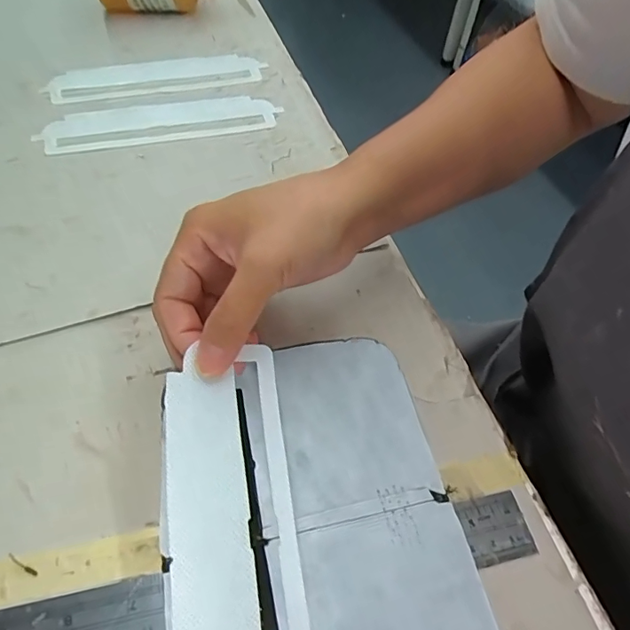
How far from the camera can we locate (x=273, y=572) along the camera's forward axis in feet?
0.715

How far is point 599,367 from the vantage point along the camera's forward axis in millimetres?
215

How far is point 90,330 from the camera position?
28.5 cm

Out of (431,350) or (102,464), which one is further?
(431,350)

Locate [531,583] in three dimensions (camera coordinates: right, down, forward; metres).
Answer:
(0.095, 0.118, 0.220)

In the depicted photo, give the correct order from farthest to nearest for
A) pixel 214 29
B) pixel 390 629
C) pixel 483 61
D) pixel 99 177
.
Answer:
pixel 214 29 → pixel 99 177 → pixel 483 61 → pixel 390 629

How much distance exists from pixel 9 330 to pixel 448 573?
26.2cm

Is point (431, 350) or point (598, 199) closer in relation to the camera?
point (598, 199)

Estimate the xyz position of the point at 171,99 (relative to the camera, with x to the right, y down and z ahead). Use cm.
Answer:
(-12.0, -18.0, 41.7)

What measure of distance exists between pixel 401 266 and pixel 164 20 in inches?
15.13

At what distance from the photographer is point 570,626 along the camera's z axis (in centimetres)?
21.1

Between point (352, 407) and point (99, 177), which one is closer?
point (352, 407)

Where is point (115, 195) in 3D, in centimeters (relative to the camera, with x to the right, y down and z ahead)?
(-14.0, -8.4, 34.9)

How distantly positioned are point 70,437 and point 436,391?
0.191 metres

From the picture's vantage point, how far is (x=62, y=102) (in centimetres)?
40.2

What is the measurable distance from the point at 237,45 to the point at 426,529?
0.449 meters

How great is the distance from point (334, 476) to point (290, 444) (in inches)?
1.04

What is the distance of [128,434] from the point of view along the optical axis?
0.827 ft

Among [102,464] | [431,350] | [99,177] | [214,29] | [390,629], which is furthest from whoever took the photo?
[214,29]

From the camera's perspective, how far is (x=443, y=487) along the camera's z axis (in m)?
0.241

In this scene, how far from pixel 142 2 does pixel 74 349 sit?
0.385m

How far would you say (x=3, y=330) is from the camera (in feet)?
0.921

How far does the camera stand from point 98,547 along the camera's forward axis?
0.222m
